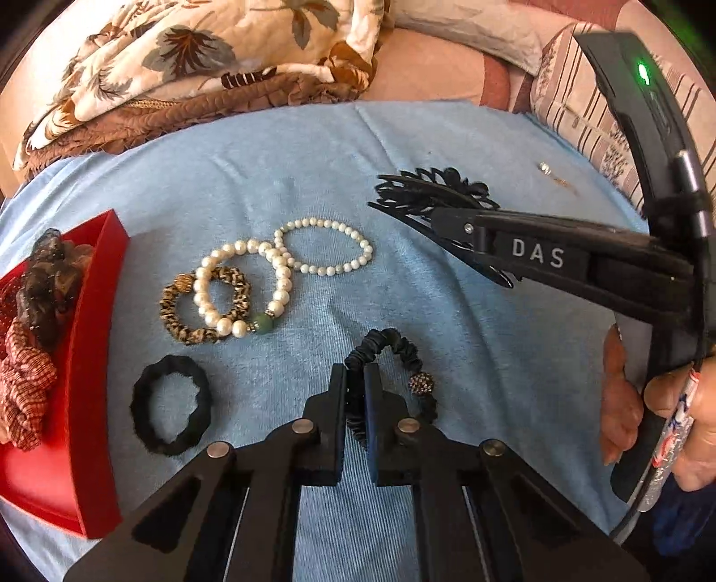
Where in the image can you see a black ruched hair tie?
(394,344)

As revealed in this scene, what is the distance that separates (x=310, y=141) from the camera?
268 mm

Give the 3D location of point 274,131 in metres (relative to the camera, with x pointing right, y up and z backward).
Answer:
(-0.101, 0.209, -0.283)

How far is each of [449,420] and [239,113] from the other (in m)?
0.47

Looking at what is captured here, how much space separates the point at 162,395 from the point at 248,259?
0.10 m

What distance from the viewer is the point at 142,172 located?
23.8 cm

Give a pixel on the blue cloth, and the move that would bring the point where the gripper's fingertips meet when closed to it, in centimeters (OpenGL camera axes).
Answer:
[447,359], offset (5.2, 0.1, -1.8)

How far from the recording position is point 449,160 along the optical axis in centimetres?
26.6

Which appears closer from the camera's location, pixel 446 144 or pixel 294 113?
pixel 446 144

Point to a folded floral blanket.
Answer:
(178, 67)

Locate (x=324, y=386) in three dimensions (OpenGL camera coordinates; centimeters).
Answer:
(-1.6, -4.4, -13.6)

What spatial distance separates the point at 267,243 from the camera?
0.18 meters

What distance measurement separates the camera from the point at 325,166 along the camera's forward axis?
0.785 ft

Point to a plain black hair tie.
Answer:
(170, 403)

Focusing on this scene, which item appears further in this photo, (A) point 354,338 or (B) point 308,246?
(B) point 308,246

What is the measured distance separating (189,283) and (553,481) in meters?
0.26

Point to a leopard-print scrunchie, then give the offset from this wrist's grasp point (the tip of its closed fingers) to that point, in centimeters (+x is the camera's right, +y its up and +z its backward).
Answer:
[170, 308], offset (-11.4, 3.0, -1.1)

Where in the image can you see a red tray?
[93,313]

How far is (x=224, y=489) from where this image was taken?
53 mm

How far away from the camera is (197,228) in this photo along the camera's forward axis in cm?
18.8

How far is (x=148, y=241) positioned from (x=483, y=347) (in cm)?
26.5

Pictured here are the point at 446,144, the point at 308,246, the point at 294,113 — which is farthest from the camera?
the point at 294,113

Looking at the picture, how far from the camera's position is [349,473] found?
111mm
